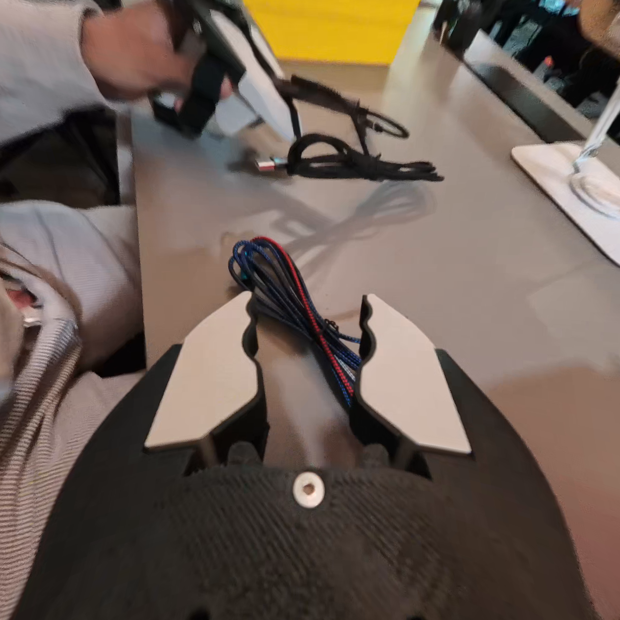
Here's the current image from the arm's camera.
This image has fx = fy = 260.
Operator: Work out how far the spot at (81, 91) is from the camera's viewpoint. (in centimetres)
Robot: 21.7 cm
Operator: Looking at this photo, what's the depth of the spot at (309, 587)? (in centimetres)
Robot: 3.9 cm
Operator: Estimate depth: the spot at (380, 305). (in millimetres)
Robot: 116 mm
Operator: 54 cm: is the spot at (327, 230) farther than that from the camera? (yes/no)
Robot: no
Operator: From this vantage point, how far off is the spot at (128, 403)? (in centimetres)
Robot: 7.1 cm
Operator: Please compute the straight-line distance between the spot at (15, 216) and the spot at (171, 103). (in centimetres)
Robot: 21.9 cm
